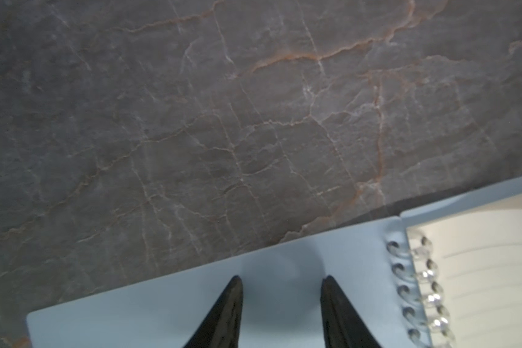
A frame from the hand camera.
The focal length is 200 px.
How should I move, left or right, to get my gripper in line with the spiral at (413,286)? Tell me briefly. right
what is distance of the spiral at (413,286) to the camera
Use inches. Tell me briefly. Looks like 4 in.
